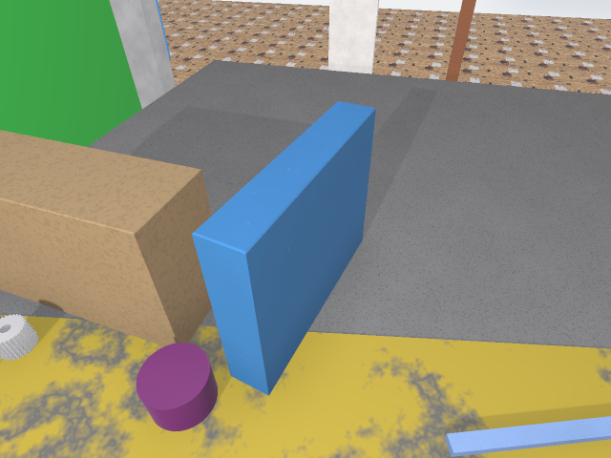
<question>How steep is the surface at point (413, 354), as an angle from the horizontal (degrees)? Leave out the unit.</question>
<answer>0</answer>
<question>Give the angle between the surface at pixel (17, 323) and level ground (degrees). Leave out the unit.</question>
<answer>1</answer>
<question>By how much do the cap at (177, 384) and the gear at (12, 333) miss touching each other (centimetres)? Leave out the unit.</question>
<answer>10.1</answer>
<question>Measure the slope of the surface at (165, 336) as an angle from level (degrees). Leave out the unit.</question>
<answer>90</answer>
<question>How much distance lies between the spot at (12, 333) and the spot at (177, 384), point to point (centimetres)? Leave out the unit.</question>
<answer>13.2</answer>
